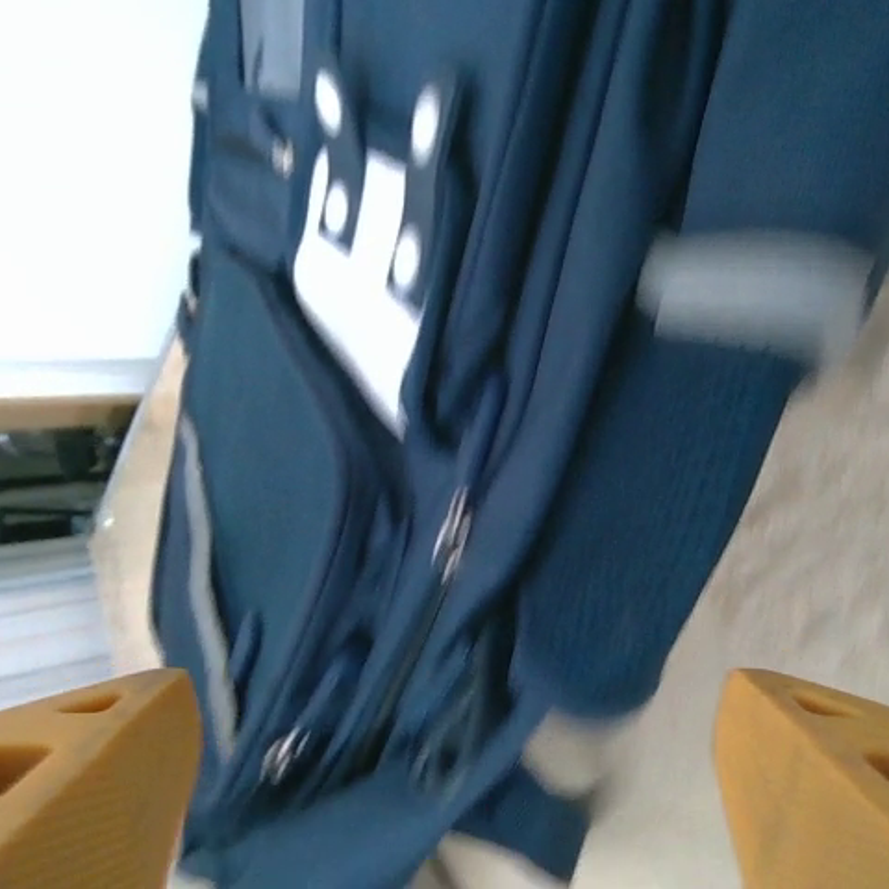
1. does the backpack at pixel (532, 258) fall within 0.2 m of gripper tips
Yes
